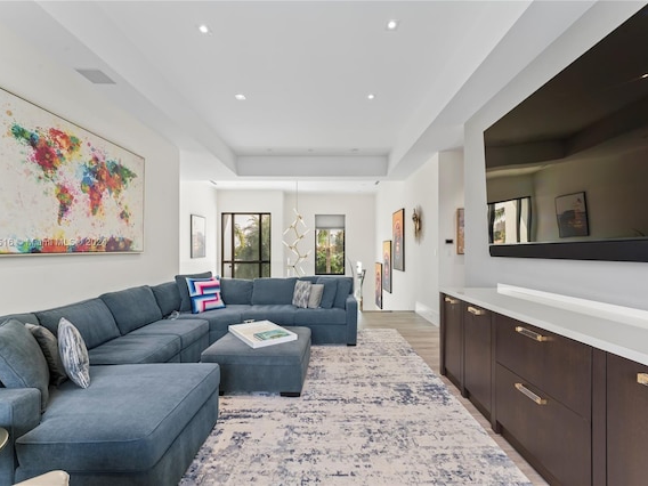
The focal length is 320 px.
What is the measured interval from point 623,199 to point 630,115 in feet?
1.30

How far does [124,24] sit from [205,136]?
205cm

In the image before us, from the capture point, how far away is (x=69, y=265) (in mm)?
2659

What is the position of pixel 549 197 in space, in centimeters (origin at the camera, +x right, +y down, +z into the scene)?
(150, -30, 210)

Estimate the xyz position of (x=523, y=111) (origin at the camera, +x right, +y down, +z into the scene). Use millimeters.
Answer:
(1466, -970, 2330)

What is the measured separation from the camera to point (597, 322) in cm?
155

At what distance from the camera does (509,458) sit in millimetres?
1855

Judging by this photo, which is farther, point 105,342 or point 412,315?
point 412,315

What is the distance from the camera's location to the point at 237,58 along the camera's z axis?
284cm

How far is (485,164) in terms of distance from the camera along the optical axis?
2899 millimetres

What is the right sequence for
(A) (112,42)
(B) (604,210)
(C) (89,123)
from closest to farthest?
(B) (604,210) → (A) (112,42) → (C) (89,123)

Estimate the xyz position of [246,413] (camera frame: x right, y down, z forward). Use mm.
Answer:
(-570, 1266, 2368)

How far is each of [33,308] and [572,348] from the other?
334cm

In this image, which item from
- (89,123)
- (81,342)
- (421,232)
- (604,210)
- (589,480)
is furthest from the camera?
(421,232)

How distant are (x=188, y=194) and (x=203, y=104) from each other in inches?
131

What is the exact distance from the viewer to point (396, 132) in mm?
4734

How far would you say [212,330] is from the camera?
3760mm

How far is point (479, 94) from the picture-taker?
2.75 m

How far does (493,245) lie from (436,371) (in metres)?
1.35

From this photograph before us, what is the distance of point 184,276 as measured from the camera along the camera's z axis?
4.23 m

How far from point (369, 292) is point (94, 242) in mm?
7375

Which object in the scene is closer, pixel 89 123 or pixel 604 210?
pixel 604 210

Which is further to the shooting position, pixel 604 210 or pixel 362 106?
pixel 362 106
